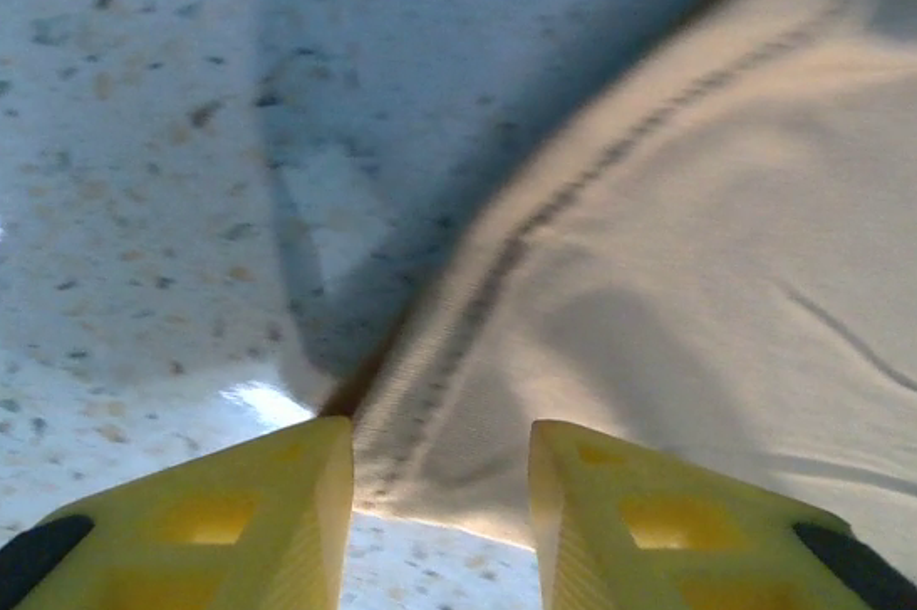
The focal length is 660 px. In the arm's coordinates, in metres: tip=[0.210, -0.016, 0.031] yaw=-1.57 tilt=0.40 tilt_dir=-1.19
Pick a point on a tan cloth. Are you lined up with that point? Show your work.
Tan cloth: pixel (720, 279)
Going straight down, the gripper lands at: (401, 389)
Error right in the picture: about 0.067 m
Error up in the picture: about 0.009 m
Picture right, in the arm's axes = (cos(yaw), sin(yaw)) = (cos(-1.57), sin(-1.57)) = (0.001, -1.000)
Picture up, in the arm's axes = (-sin(yaw), cos(yaw)) = (1.000, 0.001)
Move = error right * picture right + error up * picture up = 0.067 * (0.001, -1.000) + 0.009 * (1.000, 0.001) = (0.009, -0.067) m
New position = tip + move = (0.210, -0.016) + (0.009, -0.067) = (0.219, -0.083) m
Distance to move = sqrt(0.009^2 + (-0.067)^2) = 0.068 m
Lined up (within 0.02 m)? 0.068 >= 0.02, so no
